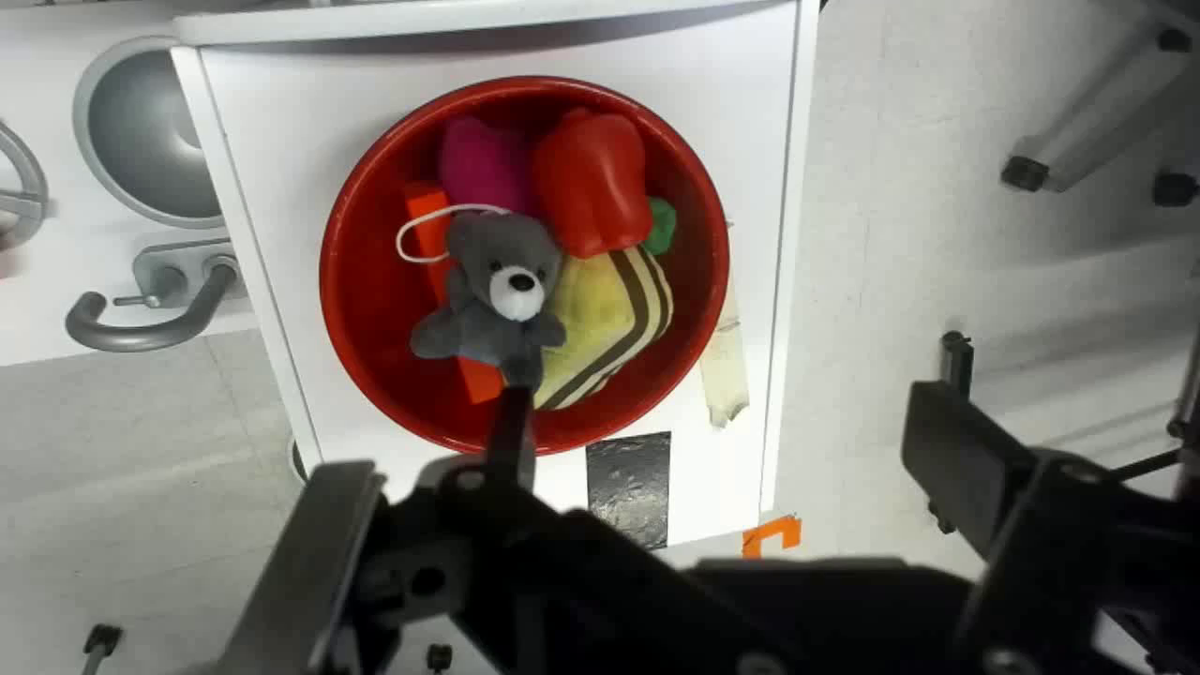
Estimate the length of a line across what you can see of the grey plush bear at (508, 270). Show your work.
Physical span ≈ 5.6 cm
Opposite edges: (480, 361), (526, 216)
Span in pixels = √((526 - 480)² + (361 - 216)²) = 152 px
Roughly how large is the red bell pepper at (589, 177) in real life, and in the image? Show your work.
Physical span ≈ 5.0 cm
Opposite edges: (582, 108), (598, 253)
Span in pixels = √((598 - 582)² + (253 - 108)²) = 146 px
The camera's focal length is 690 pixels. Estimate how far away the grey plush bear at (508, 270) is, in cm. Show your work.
Distance = focal length × physical span / span in pixels = 690 × 5.6 / 152 = 25.4 cm
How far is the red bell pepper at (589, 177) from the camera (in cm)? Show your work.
Distance = focal length × physical span / span in pixels = 690 × 5.0 / 146 = 23.6 cm
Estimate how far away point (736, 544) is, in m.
1.535
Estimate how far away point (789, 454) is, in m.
1.441
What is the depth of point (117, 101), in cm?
58.5
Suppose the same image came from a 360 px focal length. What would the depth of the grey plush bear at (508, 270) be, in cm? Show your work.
Distance = focal length × physical span / span in pixels = 360 × 5.6 / 152 = 13.3 cm
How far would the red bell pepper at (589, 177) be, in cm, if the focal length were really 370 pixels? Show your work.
Distance = focal length × physical span / span in pixels = 370 × 5.0 / 146 = 12.7 cm
